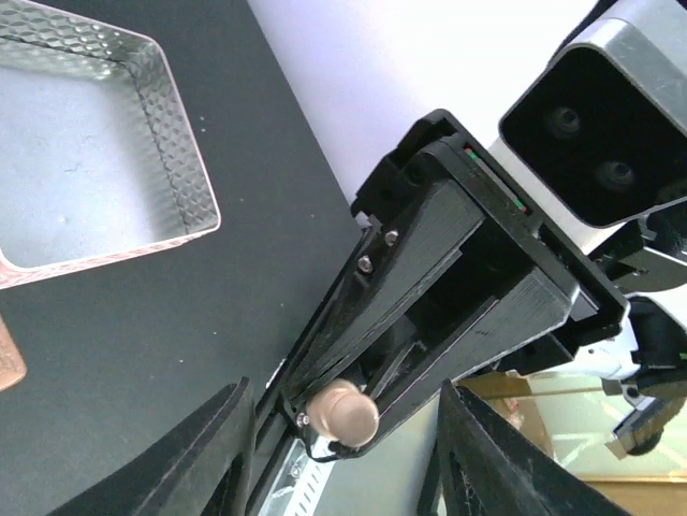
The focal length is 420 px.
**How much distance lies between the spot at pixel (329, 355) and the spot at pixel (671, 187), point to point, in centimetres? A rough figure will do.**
Close to 9 centimetres.

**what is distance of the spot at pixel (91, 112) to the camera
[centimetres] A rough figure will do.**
Approximately 34 centimetres.

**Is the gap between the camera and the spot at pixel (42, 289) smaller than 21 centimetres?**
No

